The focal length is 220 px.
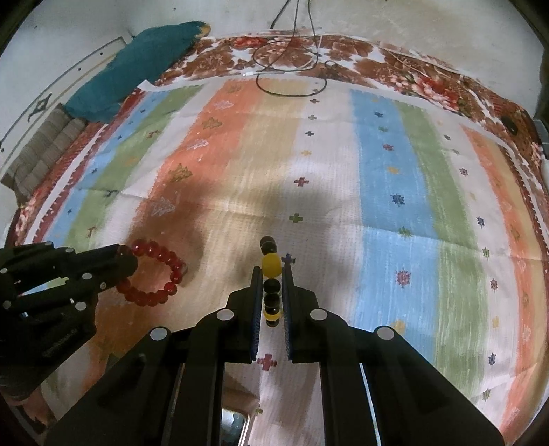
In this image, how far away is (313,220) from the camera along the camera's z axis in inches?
10.19

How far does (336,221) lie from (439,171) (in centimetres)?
24.4

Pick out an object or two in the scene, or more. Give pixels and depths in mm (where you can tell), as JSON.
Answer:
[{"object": "teal cloth", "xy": [136, 71], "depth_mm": 489}, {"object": "black cable", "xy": [290, 74]}, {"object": "striped patterned cloth", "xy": [381, 204], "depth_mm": 266}]

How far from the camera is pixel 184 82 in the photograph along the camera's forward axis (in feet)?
1.691

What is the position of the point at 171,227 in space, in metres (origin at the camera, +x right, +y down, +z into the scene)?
(-0.139, 0.005, 0.267)

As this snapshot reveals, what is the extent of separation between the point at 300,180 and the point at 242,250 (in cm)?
12.4

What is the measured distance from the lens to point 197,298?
0.722 ft

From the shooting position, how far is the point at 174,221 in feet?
0.890

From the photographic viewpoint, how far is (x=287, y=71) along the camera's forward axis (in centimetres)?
48.9

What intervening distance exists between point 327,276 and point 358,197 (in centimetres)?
11.7

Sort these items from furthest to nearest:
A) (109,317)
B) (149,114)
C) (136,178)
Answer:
(149,114), (136,178), (109,317)

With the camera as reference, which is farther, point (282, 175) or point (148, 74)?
point (148, 74)

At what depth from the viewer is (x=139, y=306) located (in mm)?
209

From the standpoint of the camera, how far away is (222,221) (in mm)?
268

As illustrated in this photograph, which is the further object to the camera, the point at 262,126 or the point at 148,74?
the point at 148,74

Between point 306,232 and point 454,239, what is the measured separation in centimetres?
22.5

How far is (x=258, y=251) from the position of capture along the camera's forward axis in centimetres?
24.6

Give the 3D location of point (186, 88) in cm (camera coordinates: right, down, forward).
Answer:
(-24.9, -38.1, 48.7)
